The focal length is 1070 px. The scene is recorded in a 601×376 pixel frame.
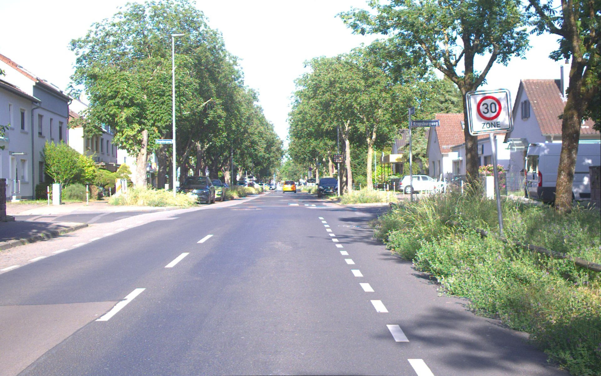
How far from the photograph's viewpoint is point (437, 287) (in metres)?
14.6

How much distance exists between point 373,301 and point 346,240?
1132 cm

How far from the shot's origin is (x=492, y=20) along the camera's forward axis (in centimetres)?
2802

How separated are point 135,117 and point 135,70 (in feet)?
29.4

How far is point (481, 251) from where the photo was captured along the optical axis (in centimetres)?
1393

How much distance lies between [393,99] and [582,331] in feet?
142

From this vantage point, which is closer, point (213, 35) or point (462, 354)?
point (462, 354)

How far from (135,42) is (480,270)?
50986mm

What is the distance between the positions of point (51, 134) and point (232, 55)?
12.6m

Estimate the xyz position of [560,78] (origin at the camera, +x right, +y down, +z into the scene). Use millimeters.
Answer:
(13709, -5511, 56220)

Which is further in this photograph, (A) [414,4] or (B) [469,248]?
(A) [414,4]

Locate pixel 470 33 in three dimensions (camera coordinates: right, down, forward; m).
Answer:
(4.97, -4.34, 31.08)

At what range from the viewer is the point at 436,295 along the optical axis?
13739 mm

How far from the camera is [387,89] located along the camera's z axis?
168 ft

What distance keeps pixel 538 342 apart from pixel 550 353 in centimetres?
15

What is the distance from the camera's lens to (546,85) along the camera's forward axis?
5574 centimetres

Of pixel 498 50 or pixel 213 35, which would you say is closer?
pixel 498 50

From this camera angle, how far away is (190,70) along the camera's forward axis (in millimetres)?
56424

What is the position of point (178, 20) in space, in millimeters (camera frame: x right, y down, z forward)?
(-6766, -9186, 60674)

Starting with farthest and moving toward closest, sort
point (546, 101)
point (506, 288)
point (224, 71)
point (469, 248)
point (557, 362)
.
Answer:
1. point (224, 71)
2. point (546, 101)
3. point (469, 248)
4. point (506, 288)
5. point (557, 362)

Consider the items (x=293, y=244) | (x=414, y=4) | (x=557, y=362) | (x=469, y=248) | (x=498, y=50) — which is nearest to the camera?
(x=557, y=362)

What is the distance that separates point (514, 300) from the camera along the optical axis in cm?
1114

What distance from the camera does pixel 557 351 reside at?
8810 millimetres
